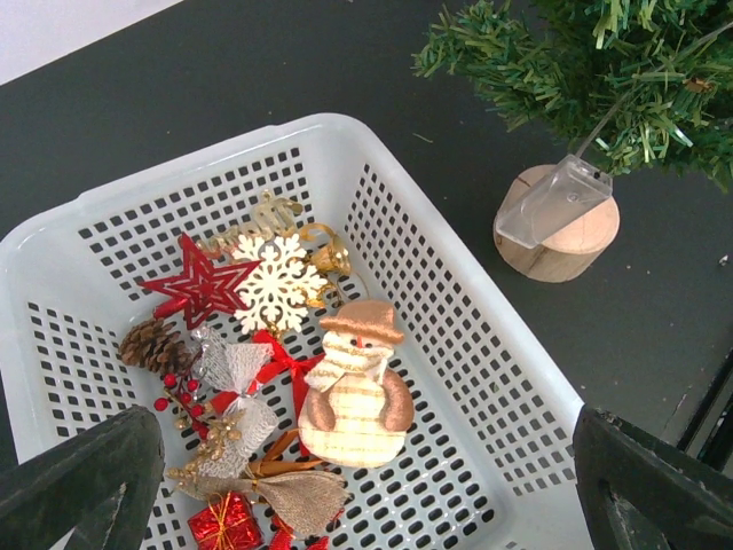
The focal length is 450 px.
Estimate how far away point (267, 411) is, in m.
0.30
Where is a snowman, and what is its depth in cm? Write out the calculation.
Location: (357, 415)
Endpoints: (348, 465), (375, 301)
Span in pixels = √((375 - 348)² + (465 - 301)²) = 166 px
Actual span ≈ 12.4 cm
Depth = focal length · actual span / span in pixels = 450 · 12.4 / 166 = 33.6 cm
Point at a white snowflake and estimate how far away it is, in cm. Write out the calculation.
Location: (276, 291)
Endpoints: (278, 236), (282, 330)
Span in pixels = √((282 - 278)² + (330 - 236)²) = 94 px
Actual span ≈ 7.5 cm
Depth = focal length · actual span / span in pixels = 450 · 7.5 / 94 = 35.9 cm
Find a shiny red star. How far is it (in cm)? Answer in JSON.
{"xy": [204, 289], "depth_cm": 34.3}
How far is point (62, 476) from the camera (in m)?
0.07
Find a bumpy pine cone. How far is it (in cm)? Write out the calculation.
Location: (151, 348)
Endpoints: (125, 337), (190, 355)
Span in pixels = √((190 - 125)² + (355 - 337)²) = 67 px
Actual span ≈ 4.6 cm
Depth = focal length · actual span / span in pixels = 450 · 4.6 / 67 = 30.9 cm
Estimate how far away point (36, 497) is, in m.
0.06
